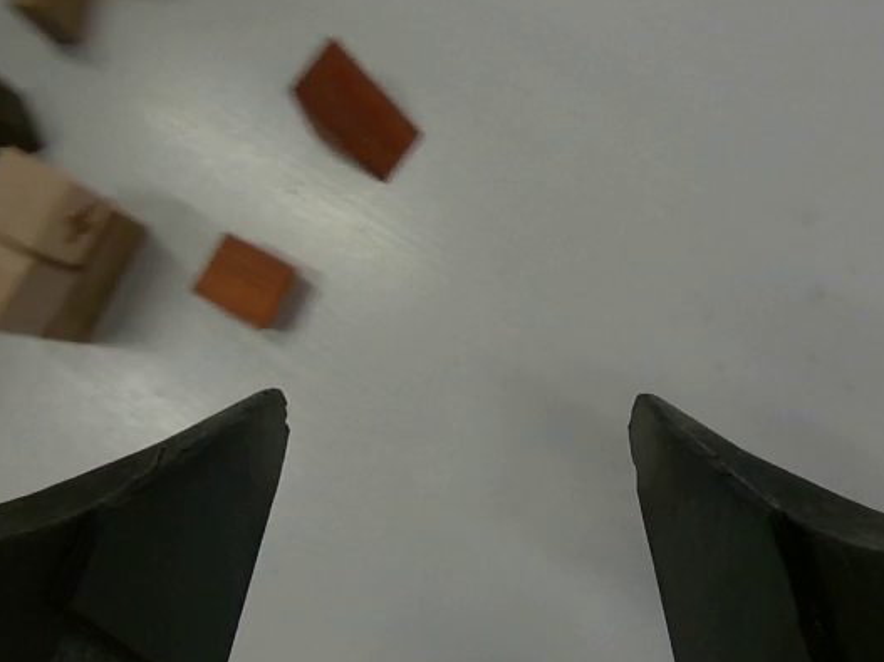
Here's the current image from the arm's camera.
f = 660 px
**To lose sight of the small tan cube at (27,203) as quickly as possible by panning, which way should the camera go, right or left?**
right

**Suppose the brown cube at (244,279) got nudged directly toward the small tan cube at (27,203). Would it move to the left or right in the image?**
left

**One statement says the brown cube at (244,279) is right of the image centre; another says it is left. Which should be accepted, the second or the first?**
the second

